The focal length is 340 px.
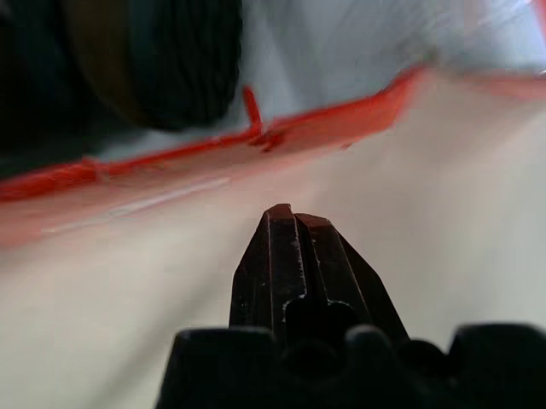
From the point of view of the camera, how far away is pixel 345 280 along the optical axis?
2.64 inches

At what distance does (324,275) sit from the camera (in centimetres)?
6.9

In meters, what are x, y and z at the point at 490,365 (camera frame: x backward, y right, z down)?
(-0.049, 0.033, 0.024)

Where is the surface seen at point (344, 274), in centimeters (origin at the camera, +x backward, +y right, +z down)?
(-6.8, 1.5, 1.4)

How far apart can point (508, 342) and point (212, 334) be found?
4.7 cm

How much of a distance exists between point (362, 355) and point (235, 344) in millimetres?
21

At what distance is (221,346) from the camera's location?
52 millimetres

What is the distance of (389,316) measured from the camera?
63 mm

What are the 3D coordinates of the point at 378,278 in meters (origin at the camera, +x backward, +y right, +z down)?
(-0.080, 0.026, 0.018)

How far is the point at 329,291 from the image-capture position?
2.64 inches

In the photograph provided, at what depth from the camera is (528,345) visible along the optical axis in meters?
0.05

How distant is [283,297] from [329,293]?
1.1 centimetres

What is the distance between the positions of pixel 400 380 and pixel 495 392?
1.3 centimetres

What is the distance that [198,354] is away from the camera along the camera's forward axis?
5.1 cm

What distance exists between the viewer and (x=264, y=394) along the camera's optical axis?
0.04 m

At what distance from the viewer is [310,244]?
0.251ft
